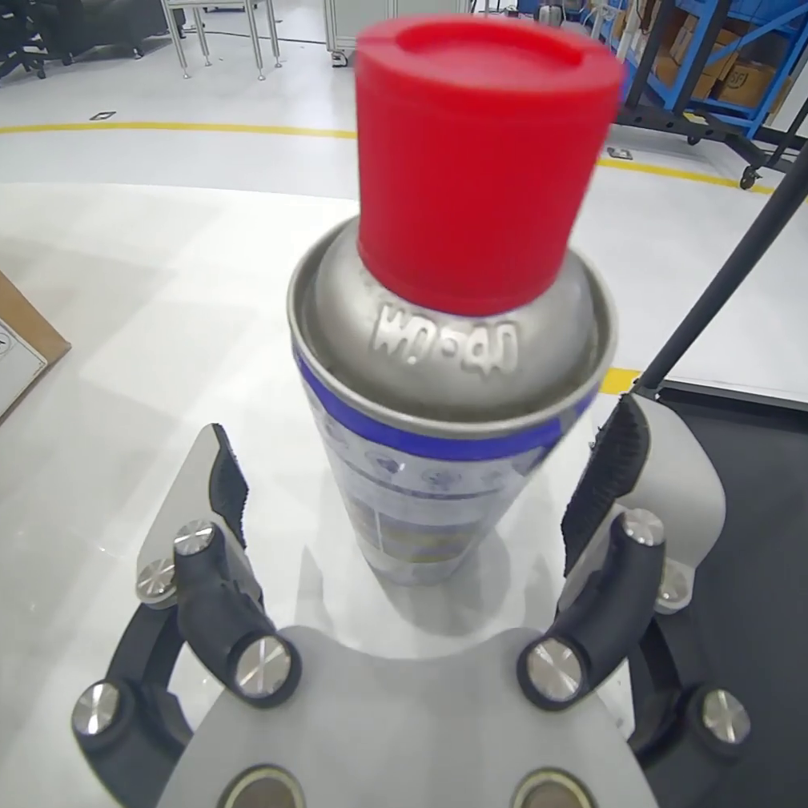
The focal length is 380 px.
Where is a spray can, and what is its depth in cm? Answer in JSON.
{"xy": [454, 339], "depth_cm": 6.7}
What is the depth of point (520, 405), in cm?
7.1
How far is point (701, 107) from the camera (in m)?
2.42
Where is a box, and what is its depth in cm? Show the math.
Location: (745, 83)
Opposite edges: (740, 104), (750, 62)
Size in pixels = sqrt((750 - 740)^2 + (104 - 62)^2) = 43 px
True size ≈ 27.1 cm
Distance = focal length * true size / size in pixels = 380 * 27.1 / 43 = 239.5 cm
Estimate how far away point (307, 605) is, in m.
0.18
